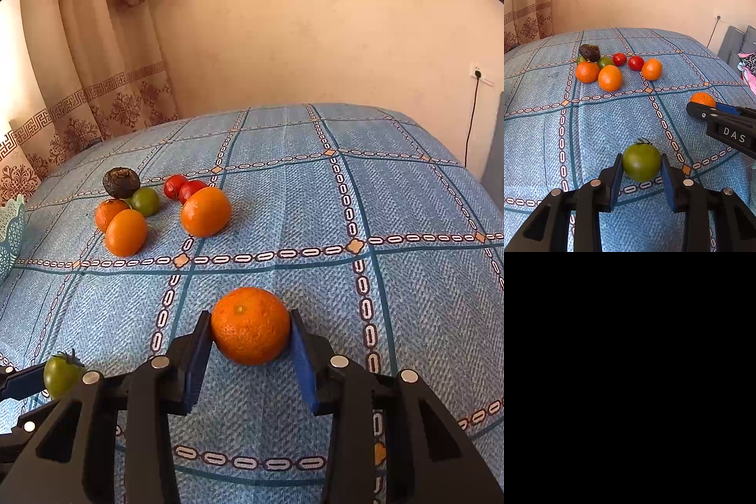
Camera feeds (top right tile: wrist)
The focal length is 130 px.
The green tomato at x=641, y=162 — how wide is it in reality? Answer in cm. Approximately 3.4 centimeters.
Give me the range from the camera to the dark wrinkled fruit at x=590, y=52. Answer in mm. Approximately 179 millimeters.
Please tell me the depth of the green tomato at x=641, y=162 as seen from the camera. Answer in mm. Approximately 102 millimeters.
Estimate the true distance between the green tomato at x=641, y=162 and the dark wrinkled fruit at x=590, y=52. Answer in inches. Approximately 7.1 inches.
